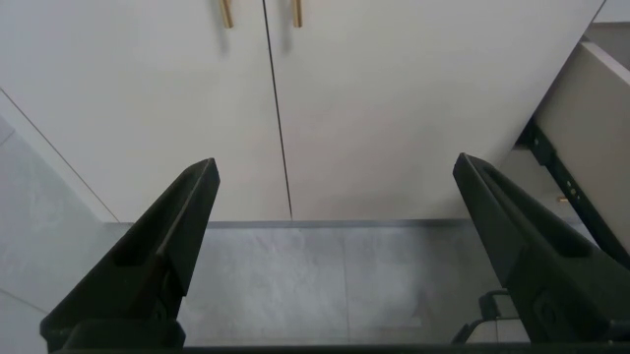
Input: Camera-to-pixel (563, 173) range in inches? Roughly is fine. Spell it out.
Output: Nineteen inches.
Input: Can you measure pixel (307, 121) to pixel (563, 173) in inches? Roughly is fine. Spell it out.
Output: Sixteen inches.
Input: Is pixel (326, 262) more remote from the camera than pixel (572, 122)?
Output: Yes.
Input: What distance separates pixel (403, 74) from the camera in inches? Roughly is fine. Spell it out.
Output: Seventeen inches.
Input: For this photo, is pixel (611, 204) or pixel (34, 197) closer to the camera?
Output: Pixel (611, 204).
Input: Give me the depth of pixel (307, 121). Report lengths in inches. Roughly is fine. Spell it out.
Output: Nineteen inches.
